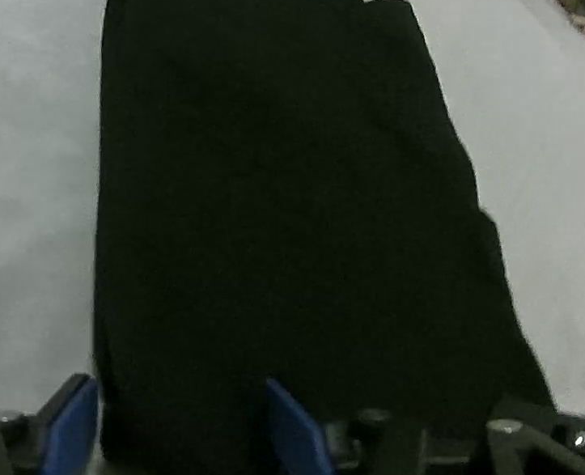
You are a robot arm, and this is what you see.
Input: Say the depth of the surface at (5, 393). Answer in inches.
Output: 6.1 inches
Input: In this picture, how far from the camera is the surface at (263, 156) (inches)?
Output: 8.8 inches
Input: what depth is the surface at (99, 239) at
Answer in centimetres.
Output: 19.0 centimetres
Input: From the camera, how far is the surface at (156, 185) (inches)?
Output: 8.0 inches
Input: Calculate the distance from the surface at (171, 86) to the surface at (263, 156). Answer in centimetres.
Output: 4.9 centimetres
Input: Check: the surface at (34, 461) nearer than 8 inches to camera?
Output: yes
